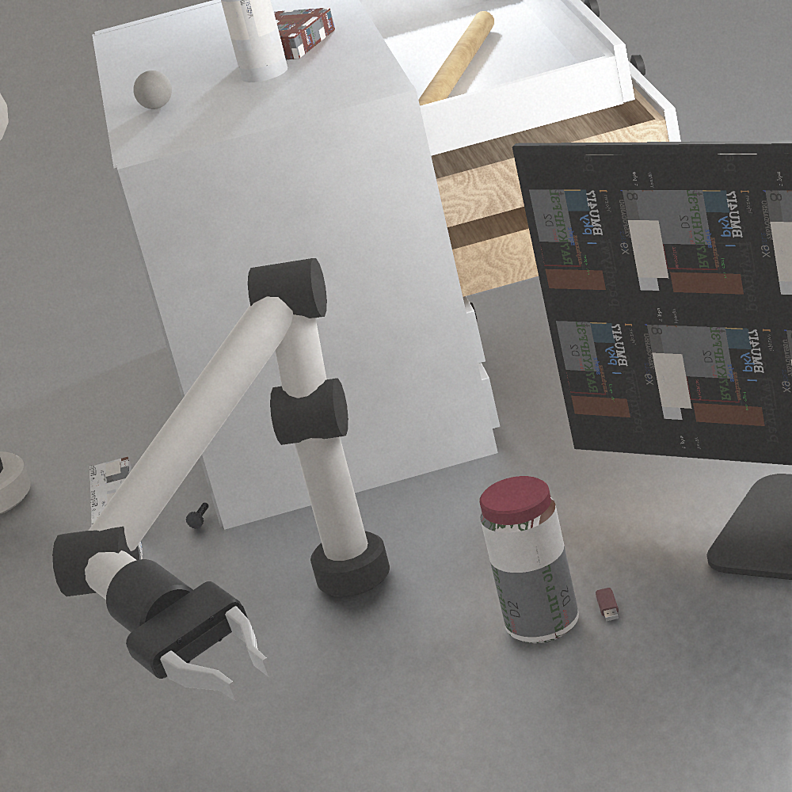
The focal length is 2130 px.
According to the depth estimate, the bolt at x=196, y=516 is 2.31 m from the camera.
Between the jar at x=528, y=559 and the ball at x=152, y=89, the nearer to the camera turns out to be the jar.
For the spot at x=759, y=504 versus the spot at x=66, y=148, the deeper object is the spot at x=66, y=148.
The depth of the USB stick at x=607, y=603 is 2.00 m.
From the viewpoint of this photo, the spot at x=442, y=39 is 2.52 m away.
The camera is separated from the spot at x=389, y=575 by 2.14 m.
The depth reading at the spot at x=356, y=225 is 2.18 m.
